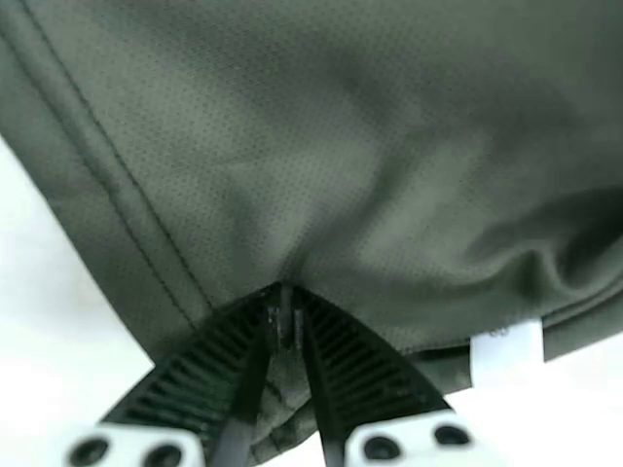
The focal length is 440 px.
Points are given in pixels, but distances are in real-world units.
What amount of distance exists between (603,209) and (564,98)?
0.034m

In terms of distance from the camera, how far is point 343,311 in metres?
0.108

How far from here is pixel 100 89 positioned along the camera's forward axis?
0.314ft

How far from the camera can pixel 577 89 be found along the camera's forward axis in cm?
10.3

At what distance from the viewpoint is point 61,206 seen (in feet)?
0.348

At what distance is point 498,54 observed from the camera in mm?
97

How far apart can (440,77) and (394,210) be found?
3.2cm

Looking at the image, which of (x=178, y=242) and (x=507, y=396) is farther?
(x=507, y=396)

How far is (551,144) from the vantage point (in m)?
0.110

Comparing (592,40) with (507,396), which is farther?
(507,396)

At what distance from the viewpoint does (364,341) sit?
9.7 cm

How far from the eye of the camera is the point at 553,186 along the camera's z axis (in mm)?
115

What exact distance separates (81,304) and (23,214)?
0.093 ft

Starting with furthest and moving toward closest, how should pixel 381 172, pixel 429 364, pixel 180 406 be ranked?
pixel 429 364
pixel 381 172
pixel 180 406

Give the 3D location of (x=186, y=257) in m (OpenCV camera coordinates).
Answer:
(-0.032, 0.006, 0.113)

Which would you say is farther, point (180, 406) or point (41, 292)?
point (41, 292)

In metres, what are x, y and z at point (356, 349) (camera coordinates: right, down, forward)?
(0.010, 0.025, 0.095)

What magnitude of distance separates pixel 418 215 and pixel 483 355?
0.052 meters

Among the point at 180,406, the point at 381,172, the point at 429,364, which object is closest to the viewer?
the point at 180,406

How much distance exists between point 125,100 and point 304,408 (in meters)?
0.101

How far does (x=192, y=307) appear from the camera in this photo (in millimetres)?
121

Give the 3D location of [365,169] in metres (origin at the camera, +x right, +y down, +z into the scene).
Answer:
(0.013, -0.015, 0.106)

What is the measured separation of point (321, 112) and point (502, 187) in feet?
0.171
